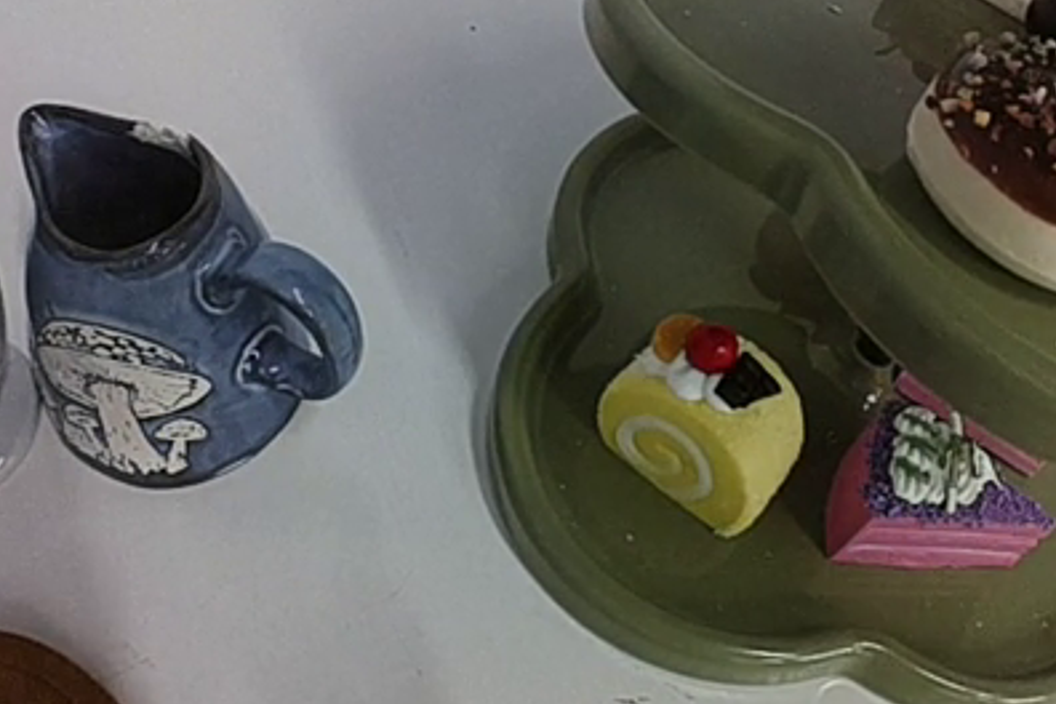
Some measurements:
- If the image centre were the origin and the x-axis pointed left, would the yellow cake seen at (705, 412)'s x value be positive or negative?
- negative
- If the robot kept only the left half of the image, would the yellow cake still be visible?
- no
